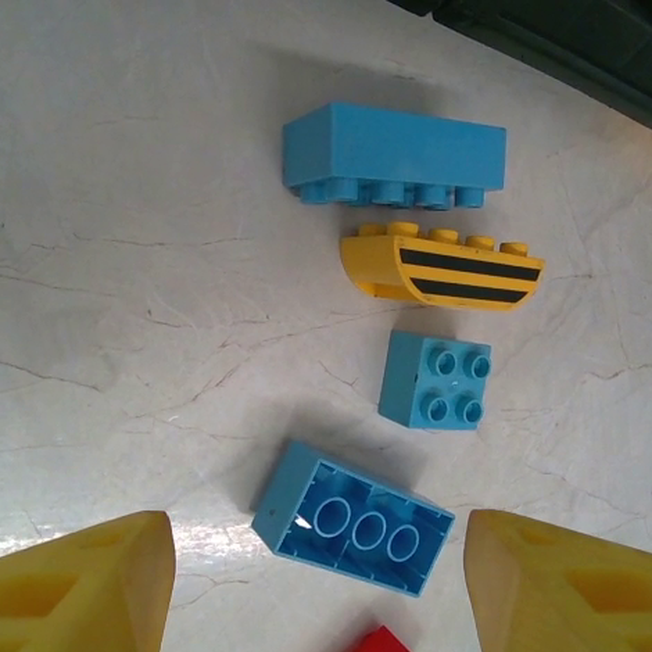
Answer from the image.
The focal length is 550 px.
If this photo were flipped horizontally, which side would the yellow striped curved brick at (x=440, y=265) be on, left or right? Left.
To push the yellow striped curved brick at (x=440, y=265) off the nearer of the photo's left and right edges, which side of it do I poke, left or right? Left.
